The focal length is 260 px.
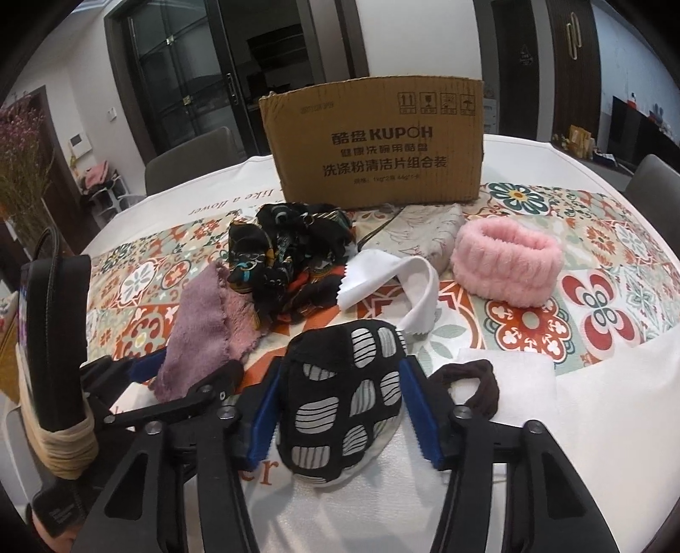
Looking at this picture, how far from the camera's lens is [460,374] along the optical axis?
0.139 metres

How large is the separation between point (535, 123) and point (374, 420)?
10.058 ft

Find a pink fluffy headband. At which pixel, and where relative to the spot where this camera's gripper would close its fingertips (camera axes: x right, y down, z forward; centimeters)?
(505,264), offset (10.8, -5.6, 2.3)

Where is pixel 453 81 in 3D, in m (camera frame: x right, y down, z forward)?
(0.106, -0.205, 0.175)

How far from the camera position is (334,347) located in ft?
0.335

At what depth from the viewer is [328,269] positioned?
0.752 feet

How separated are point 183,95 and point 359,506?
76.37 inches

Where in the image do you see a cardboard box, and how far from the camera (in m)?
(378, 141), 0.232 m

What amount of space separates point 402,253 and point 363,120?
0.140m

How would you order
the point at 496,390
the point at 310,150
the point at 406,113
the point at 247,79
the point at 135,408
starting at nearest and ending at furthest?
the point at 496,390, the point at 135,408, the point at 406,113, the point at 310,150, the point at 247,79

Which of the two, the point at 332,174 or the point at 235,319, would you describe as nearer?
the point at 235,319

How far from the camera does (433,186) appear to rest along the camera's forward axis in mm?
266

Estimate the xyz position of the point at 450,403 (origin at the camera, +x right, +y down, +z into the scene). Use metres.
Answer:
(0.037, 0.038, 0.080)

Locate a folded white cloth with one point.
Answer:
[522,383]

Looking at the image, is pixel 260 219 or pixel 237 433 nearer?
pixel 237 433

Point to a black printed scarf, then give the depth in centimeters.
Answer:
(288, 251), 22.5 centimeters

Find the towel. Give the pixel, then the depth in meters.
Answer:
(199, 315), 0.186 meters

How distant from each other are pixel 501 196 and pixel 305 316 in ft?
0.957

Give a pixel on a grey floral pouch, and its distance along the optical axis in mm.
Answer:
[416, 230], 228 mm

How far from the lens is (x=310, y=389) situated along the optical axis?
9.6 cm

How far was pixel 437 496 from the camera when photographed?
0.337 ft

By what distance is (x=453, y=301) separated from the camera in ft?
0.621

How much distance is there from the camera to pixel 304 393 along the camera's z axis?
0.312 feet
